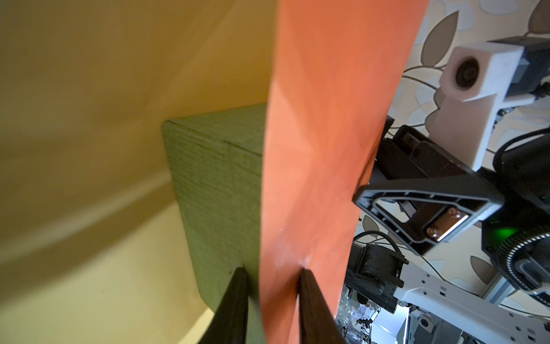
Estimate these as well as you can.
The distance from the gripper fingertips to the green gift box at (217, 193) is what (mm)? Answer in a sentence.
The gap is 50 mm.
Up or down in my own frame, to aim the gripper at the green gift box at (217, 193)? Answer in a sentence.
Move up.
